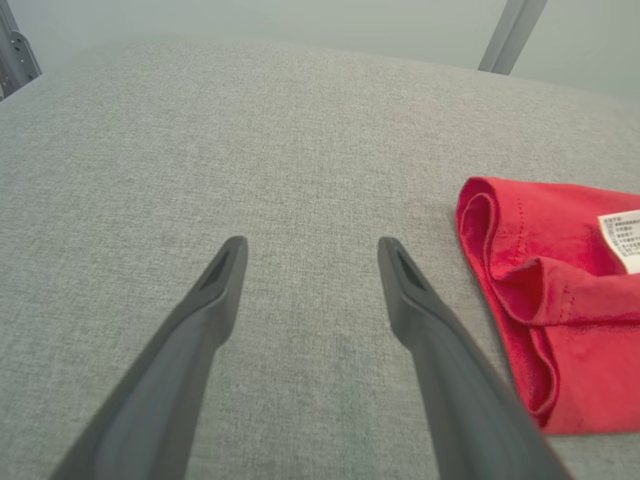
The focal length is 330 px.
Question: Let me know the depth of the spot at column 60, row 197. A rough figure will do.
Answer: ~0.17 m.

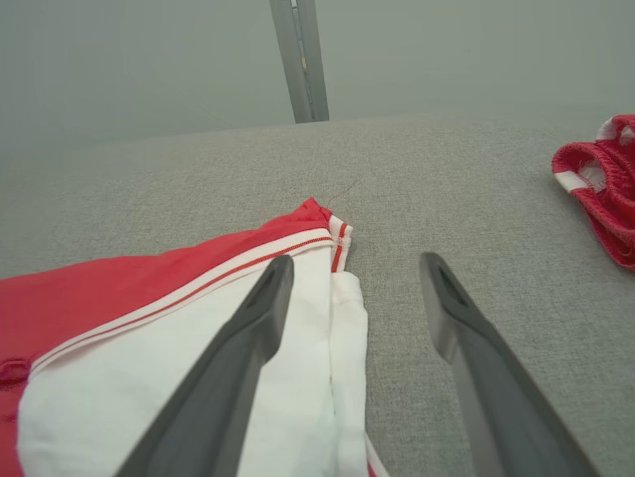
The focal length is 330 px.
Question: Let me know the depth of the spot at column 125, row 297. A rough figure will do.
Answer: ~0.20 m.

